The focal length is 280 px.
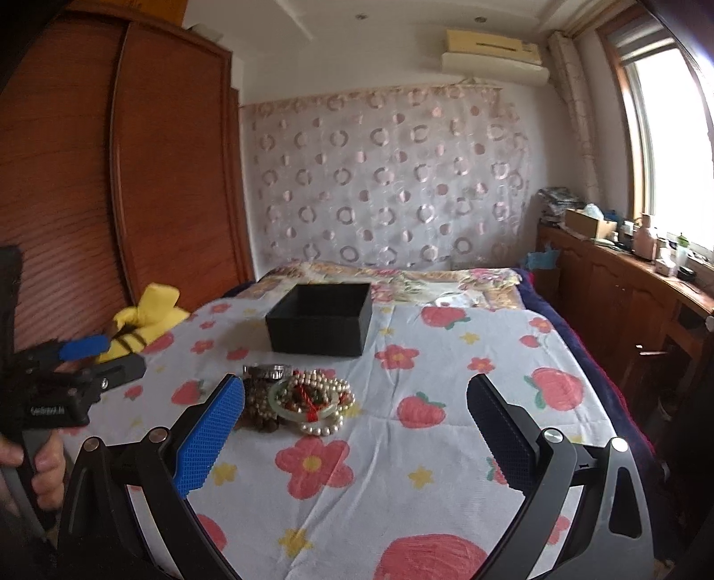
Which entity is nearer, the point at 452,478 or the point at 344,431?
the point at 452,478

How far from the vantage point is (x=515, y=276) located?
1.232 meters

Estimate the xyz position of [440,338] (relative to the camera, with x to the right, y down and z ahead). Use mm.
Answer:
(120, 54, 376)

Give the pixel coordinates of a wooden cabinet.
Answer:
(625,295)

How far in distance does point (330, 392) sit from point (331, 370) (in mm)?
60

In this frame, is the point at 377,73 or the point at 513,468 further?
the point at 377,73

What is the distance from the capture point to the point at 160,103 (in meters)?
0.664

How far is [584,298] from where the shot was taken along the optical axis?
122.3 cm

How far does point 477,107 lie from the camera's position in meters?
1.583

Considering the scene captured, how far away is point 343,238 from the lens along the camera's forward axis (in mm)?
2230

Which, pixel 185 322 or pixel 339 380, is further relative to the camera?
pixel 185 322

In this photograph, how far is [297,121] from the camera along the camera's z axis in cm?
188.6

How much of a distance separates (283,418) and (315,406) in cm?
3.8

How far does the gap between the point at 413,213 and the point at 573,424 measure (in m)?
2.039

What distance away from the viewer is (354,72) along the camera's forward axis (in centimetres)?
165.3

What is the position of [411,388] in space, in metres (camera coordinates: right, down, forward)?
(0.060, 0.097, 0.287)

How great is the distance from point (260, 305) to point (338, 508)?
1.416 ft

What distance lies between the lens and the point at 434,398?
27.0 cm
